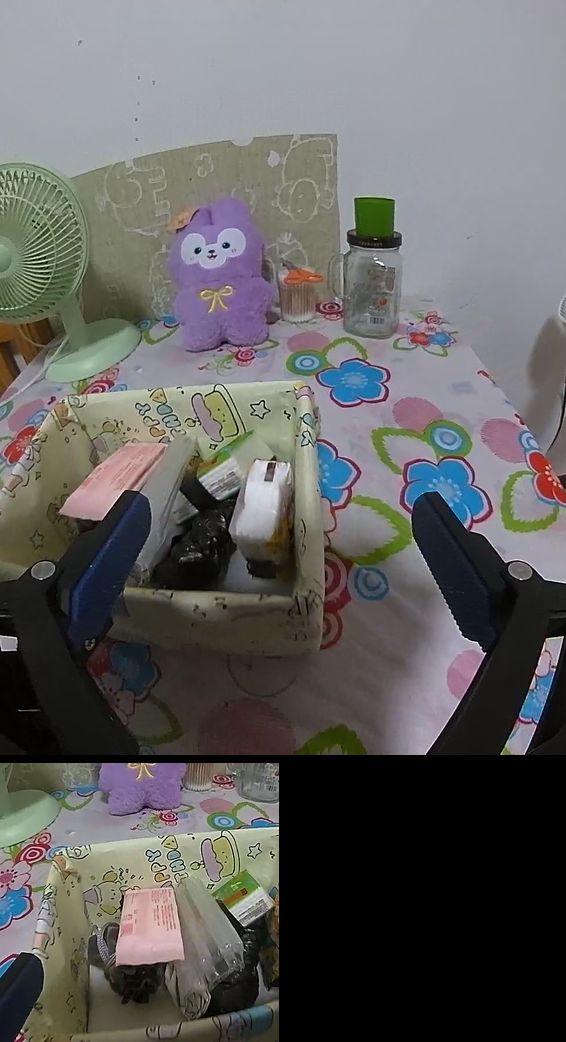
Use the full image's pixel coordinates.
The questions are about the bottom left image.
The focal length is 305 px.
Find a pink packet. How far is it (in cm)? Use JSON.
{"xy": [149, 929], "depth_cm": 18.7}
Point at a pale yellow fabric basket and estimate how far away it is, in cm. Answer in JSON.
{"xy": [65, 919], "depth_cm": 20.2}
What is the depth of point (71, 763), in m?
0.538
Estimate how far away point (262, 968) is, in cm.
23.3
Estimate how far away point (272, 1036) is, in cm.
13.5
